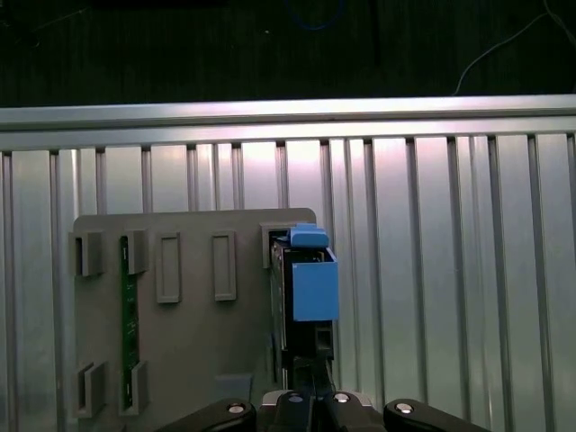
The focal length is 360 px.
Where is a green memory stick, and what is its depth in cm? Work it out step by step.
Location: (129, 307)
Opposite edges: (128, 244), (130, 407)
Size in pixels = sqrt((130 - 128)^2 + (407 - 244)^2) = 163 px
Physical size: about 12.9 cm
Distance = focal length * physical size / size in pixels = 360 * 12.9 / 163 = 28.5 cm
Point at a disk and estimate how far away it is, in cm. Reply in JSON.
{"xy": [310, 288], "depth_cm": 15.7}
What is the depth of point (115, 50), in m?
1.127
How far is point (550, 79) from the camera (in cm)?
124.4
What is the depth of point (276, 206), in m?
0.315
